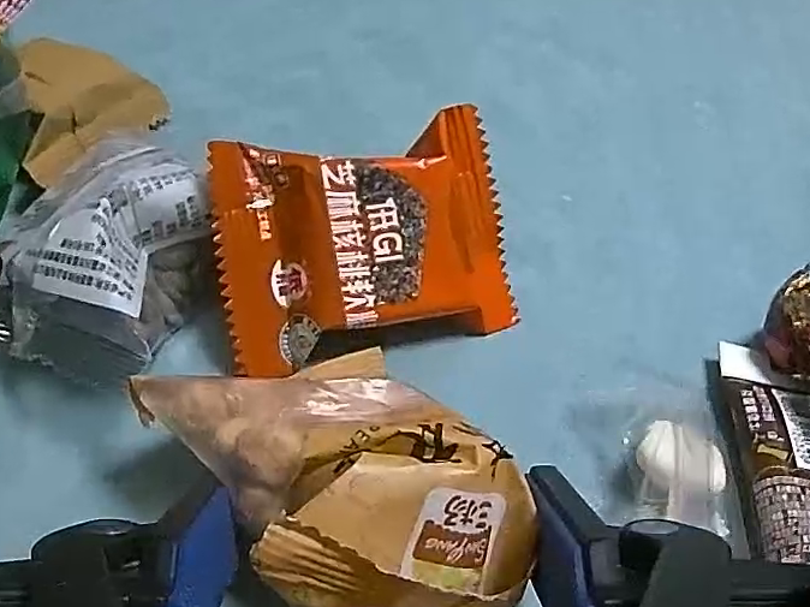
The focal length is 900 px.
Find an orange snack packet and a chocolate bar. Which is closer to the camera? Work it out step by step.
Orange snack packet: pixel (356, 244), depth ≈ 20.5 cm
Chocolate bar: pixel (788, 448), depth ≈ 18.1 cm
Depths: 18.1 < 20.5
Answer: chocolate bar
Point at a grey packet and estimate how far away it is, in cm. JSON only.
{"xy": [115, 256], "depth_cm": 19.0}
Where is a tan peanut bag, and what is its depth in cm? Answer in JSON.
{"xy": [368, 509], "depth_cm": 11.9}
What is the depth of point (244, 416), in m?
0.13
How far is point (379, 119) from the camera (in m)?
0.29
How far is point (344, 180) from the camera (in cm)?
20.6
